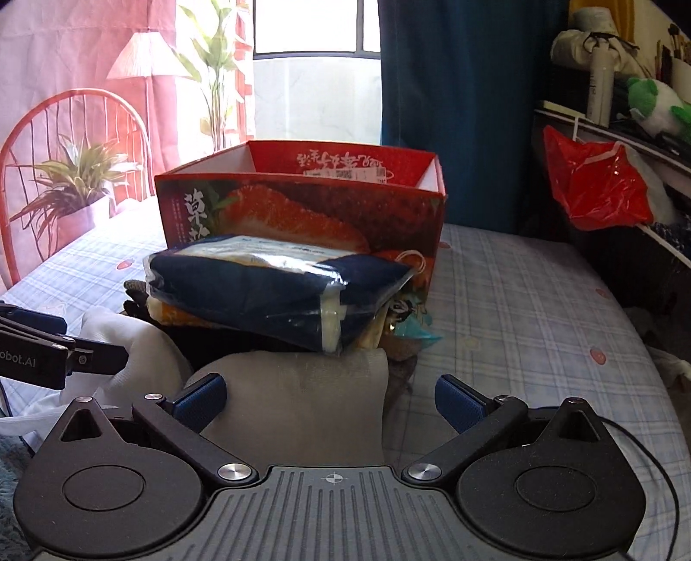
From where this photo was taken, how far away is the point at [447, 55]?
approx. 390 millimetres
From where this photo was taken, how far away is the point at [142, 132]?
approx. 585 millimetres
From where this photo was taken, how far away is the point at [280, 289]?
approx. 152 millimetres
From where this photo was taken, how far away is the point at [501, 358]?
approx. 266 millimetres
